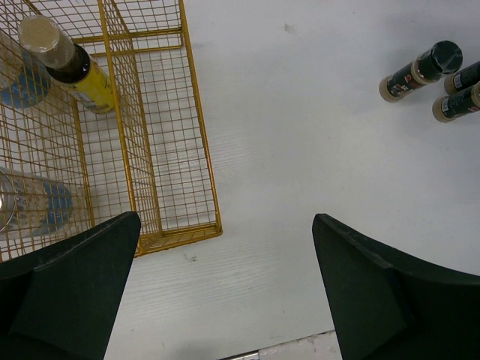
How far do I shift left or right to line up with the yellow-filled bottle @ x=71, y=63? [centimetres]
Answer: 12.9 to the left
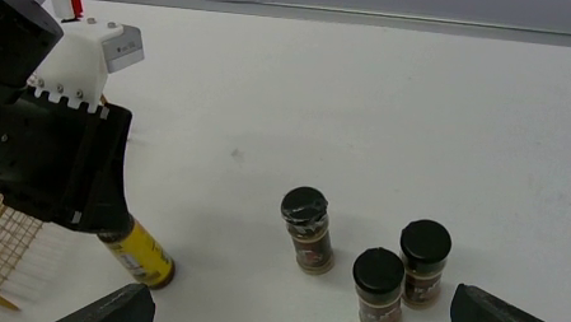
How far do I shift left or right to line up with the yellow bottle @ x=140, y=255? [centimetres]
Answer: 15.3 to the left
